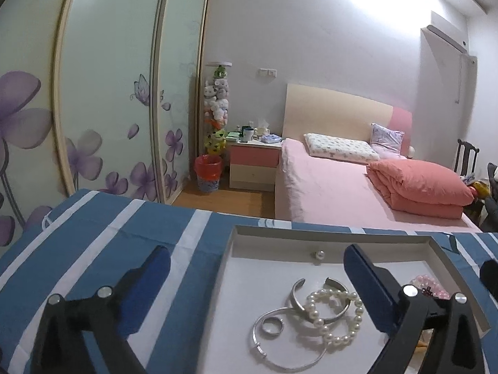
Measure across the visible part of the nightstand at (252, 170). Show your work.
True size ~ 45.8 cm
Edge pixels: (251, 189), (256, 140)
Size in pixels = sqrt((256 - 251)**2 + (189 - 140)**2) = 49 px
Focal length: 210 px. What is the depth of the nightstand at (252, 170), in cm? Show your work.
Distance from the camera = focal length * true size / size in pixels = 210 * 45.8 / 49 = 196.3 cm
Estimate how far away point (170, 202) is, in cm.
163.7
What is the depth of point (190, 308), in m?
0.178
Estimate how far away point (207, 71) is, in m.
1.776
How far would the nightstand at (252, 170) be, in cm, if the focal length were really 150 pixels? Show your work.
Distance from the camera = focal length * true size / size in pixels = 150 * 45.8 / 49 = 140.2 cm
